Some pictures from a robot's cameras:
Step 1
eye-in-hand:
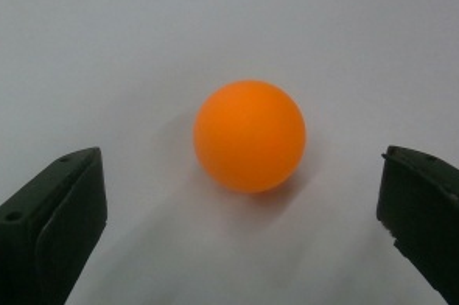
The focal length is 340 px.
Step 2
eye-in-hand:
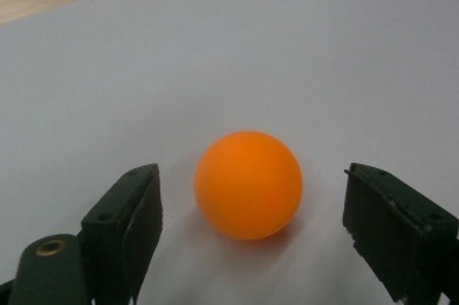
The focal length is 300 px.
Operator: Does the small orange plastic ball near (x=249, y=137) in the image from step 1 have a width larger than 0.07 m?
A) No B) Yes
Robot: A) No
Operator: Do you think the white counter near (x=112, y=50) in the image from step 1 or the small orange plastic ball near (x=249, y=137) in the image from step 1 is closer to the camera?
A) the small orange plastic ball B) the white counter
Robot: A) the small orange plastic ball
